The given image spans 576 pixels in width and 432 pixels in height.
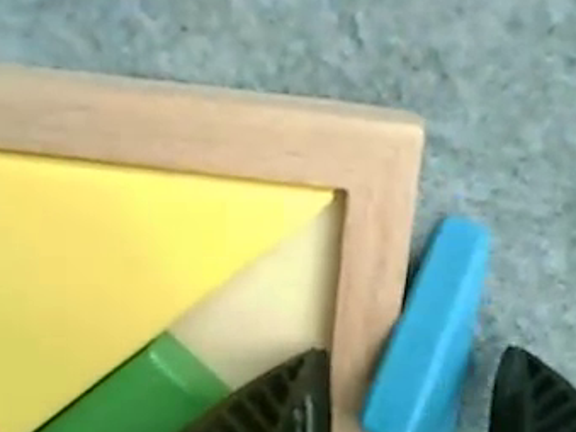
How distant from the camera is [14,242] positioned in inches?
4.59

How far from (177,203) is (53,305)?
0.084 ft

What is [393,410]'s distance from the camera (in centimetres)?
11.3

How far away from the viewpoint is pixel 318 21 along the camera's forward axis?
11.0 centimetres

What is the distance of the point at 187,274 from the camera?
116 millimetres

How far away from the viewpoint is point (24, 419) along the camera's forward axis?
0.127m

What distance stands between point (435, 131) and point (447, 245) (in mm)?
18

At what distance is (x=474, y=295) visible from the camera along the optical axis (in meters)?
0.117

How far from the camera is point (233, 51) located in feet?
0.371

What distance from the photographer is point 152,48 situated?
0.115m

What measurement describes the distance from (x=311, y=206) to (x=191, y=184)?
0.017 metres

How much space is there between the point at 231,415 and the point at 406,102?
5.1 cm

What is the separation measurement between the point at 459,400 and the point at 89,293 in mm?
61

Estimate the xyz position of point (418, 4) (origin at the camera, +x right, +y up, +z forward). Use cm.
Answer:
(1.8, 3.0, 10.7)

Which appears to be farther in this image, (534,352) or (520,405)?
(534,352)

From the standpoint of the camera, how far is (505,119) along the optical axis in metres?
0.111

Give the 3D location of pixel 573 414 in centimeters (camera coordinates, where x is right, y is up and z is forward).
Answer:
(3.8, -2.7, 9.9)

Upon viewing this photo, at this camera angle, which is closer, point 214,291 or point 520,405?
point 520,405

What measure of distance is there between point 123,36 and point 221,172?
0.080 ft

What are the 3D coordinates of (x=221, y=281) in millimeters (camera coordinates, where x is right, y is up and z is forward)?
(-10, -10, 116)
